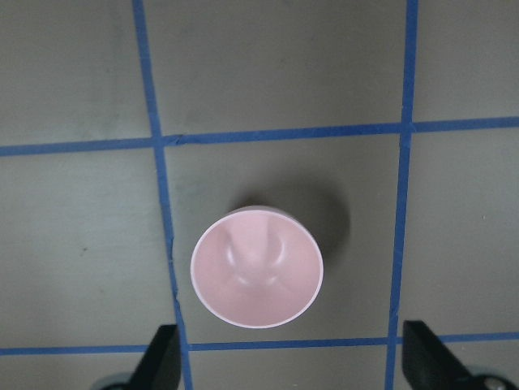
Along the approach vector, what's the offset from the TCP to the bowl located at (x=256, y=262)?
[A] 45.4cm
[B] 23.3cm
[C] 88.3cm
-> B
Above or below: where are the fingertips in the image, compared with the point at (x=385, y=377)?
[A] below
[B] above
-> B
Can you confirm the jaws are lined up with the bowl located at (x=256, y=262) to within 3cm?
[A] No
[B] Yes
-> A
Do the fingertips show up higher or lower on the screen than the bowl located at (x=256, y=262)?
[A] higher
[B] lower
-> B
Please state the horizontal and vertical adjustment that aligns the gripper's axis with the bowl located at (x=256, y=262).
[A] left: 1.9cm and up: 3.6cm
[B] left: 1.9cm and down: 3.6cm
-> B
